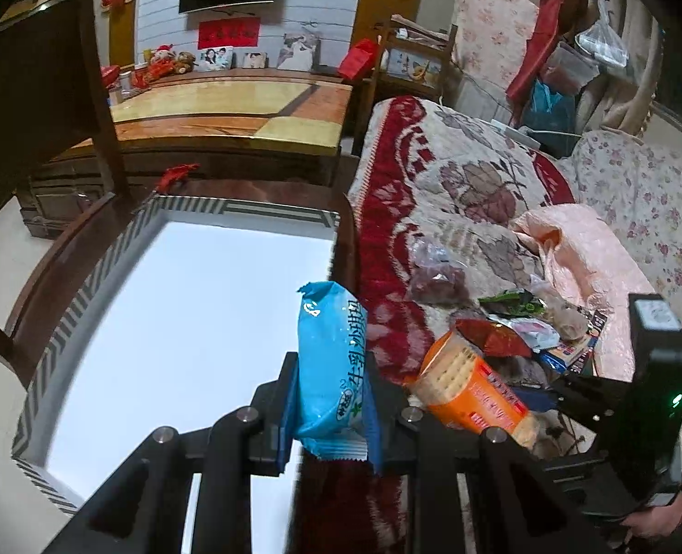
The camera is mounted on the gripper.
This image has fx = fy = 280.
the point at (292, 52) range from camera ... 139cm
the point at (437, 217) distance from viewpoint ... 40cm
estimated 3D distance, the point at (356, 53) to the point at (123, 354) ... 165cm
